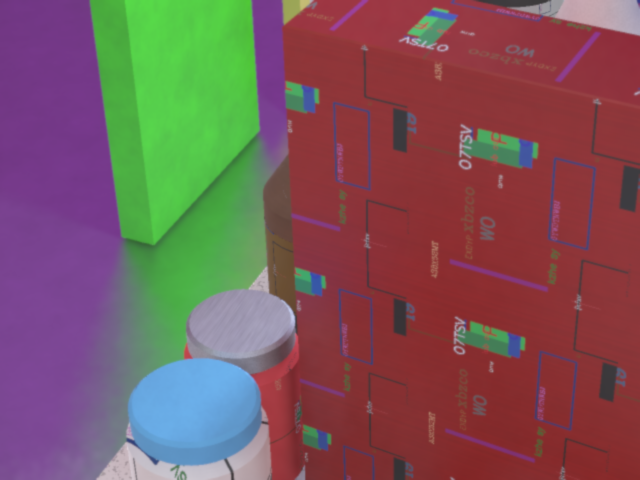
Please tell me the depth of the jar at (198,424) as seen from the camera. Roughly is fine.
approximately 670 millimeters
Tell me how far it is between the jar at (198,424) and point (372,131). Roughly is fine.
approximately 160 millimeters
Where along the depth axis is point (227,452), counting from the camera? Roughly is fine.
approximately 668 millimeters
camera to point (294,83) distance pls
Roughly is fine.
approximately 635 millimeters
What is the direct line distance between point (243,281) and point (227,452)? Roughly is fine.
approximately 1390 millimeters
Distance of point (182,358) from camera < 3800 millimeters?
yes
